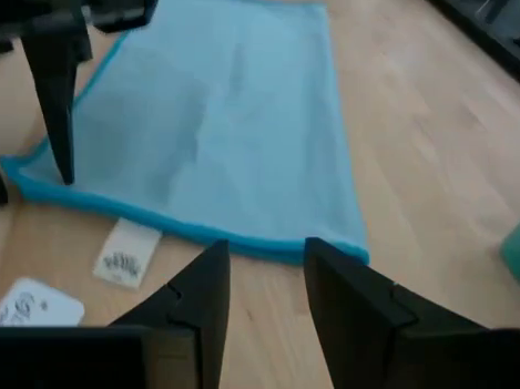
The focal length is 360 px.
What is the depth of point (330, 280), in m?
0.083
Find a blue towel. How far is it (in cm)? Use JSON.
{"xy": [211, 141], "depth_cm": 25.5}
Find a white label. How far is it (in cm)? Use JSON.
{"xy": [36, 306], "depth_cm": 16.0}
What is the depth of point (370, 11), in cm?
49.6
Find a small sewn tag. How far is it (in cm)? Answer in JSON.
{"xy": [132, 241], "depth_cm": 19.1}
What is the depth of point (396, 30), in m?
0.469
